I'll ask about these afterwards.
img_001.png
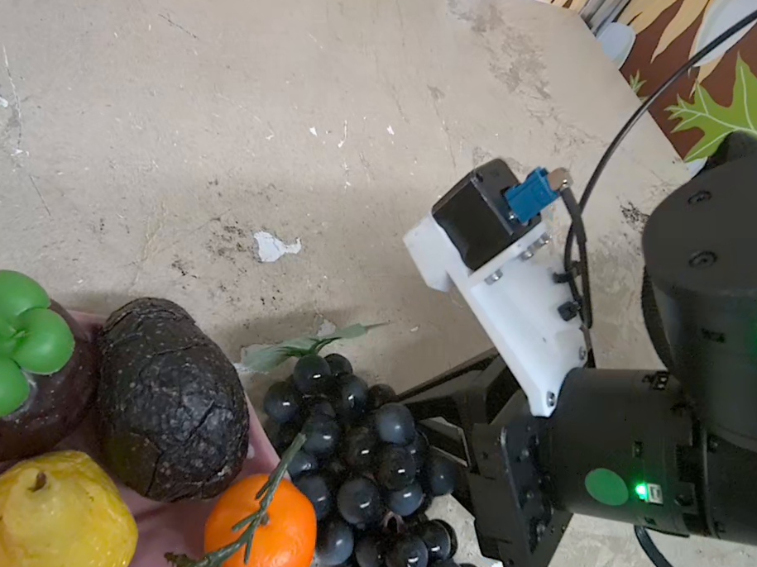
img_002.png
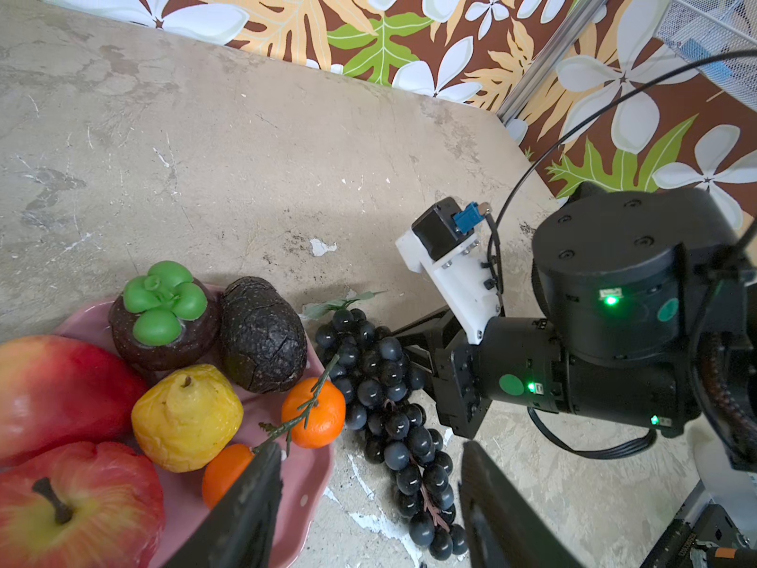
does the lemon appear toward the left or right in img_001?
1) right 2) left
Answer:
2) left
